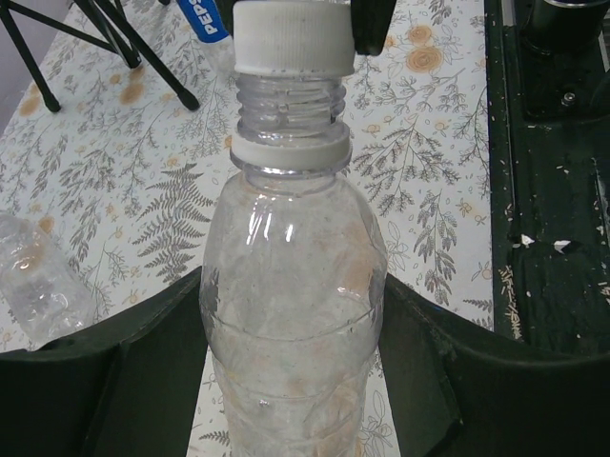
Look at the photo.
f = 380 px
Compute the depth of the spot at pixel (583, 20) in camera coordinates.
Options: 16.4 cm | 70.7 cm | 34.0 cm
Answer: 34.0 cm
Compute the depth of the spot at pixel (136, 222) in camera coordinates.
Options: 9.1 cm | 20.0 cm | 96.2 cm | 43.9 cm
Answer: 43.9 cm
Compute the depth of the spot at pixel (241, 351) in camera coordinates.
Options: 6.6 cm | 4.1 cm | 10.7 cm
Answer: 10.7 cm
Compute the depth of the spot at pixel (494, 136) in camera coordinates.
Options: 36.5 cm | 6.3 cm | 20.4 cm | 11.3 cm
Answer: 36.5 cm
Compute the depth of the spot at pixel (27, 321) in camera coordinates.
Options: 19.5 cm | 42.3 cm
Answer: 42.3 cm
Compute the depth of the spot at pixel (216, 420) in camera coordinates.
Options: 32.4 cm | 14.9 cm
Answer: 32.4 cm
